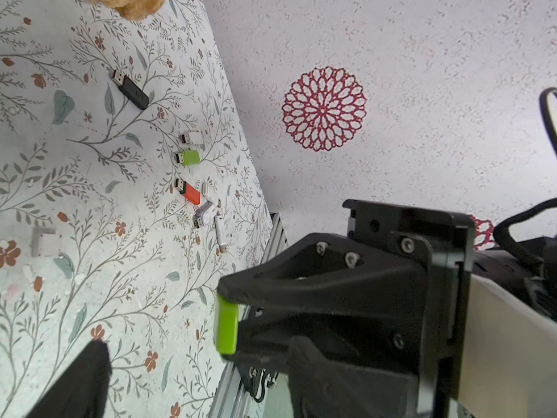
Operator: Give me the depth of the surface at (224, 289). I need it in meters. Roughly is fine.
Robot: ~0.14 meters.
Operator: Can you tell if the green drive at (187, 158) is more than 0.9 meters away from the camera?
Robot: No.
Operator: Along the viewing direction, how far away is the surface at (80, 327) in meters? Roughly is fine.
Robot: ~0.22 meters.
Operator: I'm trying to tell which is farther from the camera, the surface at (409, 40) or the surface at (133, 139).
Robot: The surface at (409, 40).
